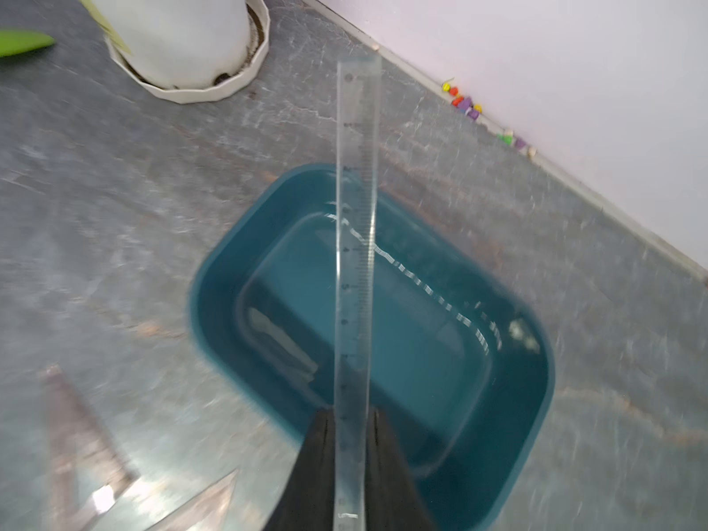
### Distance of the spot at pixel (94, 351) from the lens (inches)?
Approx. 9.4 in

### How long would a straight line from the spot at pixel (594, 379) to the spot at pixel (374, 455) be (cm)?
Approx. 30.7 cm

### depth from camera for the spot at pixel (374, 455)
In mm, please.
Approx. 74 mm

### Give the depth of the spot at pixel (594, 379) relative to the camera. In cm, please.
Approx. 28.4 cm

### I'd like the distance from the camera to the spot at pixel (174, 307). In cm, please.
Approx. 25.5 cm

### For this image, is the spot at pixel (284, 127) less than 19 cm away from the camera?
No

